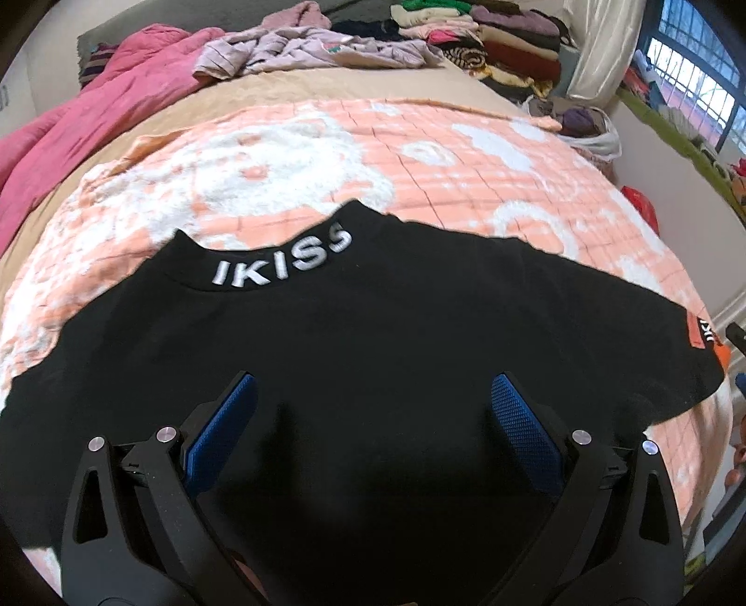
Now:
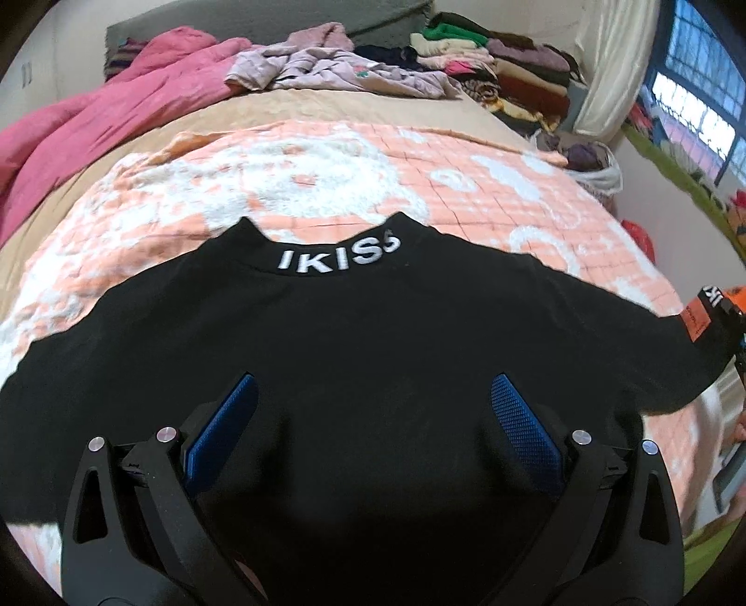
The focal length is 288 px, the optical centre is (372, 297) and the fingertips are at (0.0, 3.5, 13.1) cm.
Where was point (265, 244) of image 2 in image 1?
[206, 255]
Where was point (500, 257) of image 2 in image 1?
[478, 244]
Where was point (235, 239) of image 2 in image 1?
[169, 256]
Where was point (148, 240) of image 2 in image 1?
[98, 264]
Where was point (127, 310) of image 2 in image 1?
[84, 339]
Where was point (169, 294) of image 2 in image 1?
[117, 321]
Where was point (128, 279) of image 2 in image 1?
[83, 308]
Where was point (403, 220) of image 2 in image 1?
[355, 210]
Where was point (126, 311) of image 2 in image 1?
[84, 340]
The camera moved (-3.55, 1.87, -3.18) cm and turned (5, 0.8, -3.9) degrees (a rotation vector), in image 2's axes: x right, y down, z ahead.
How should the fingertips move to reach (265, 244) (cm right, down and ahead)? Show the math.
Same point in image 1: (206, 255)
Lens distortion: too large to triangulate
Depth ≈ 19.8 cm
Right of the camera ≈ -7.8 cm
Down from the camera ≈ -3.8 cm
Offset = (right, down, depth) - fingertips = (-7.8, -3.8, 19.8) - (0.0, 3.5, 13.1) = (-7.8, -7.3, 6.7) cm
Between the fingers? no
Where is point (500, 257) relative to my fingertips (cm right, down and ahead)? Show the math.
Same point in image 1: (478, 244)
Lens distortion: too large to triangulate
Depth ≈ 23.1 cm
Right of the camera ≈ 11.0 cm
Down from the camera ≈ -3.5 cm
Offset = (right, down, depth) - fingertips = (11.0, -3.5, 23.1) - (0.0, 3.5, 13.1) = (11.0, -7.0, 10.0) cm
Between the fingers? no
